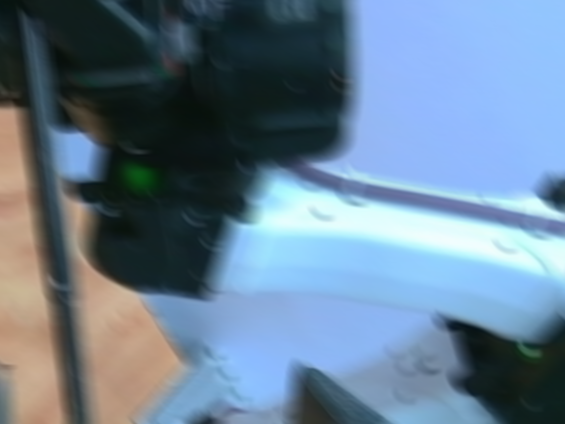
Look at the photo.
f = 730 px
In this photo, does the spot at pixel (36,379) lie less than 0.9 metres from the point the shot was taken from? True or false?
True
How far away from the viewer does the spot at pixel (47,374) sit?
0.621 metres
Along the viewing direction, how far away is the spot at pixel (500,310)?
0.389 metres
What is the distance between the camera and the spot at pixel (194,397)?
0.800 metres
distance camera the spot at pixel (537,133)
0.739 metres
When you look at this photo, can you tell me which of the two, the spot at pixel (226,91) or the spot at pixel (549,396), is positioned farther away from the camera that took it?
The spot at pixel (549,396)
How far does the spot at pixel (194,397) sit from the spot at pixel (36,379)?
0.235 metres
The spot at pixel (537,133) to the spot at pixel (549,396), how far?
0.379 metres
